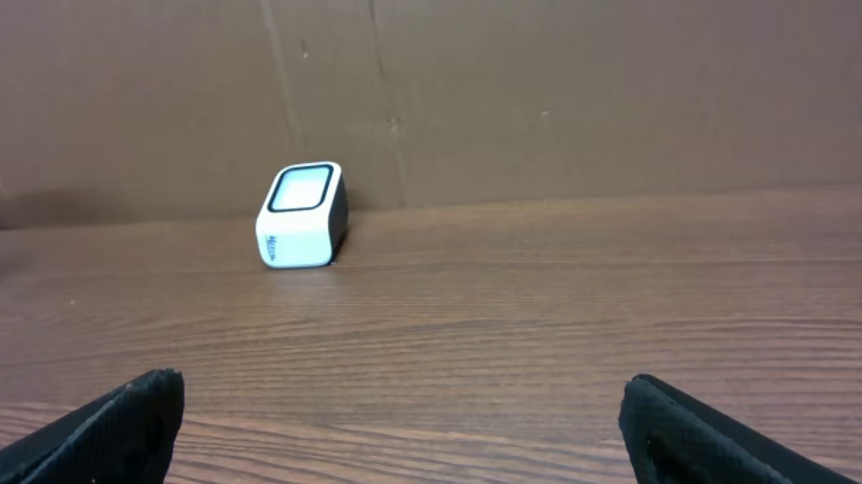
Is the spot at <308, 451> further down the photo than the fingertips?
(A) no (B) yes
B

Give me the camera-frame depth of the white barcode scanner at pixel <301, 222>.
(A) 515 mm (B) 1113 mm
A

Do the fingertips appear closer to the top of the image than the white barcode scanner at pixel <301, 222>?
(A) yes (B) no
B

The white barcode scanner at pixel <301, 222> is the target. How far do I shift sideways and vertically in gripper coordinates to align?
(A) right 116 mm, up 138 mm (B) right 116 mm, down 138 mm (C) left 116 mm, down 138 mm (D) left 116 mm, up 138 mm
C

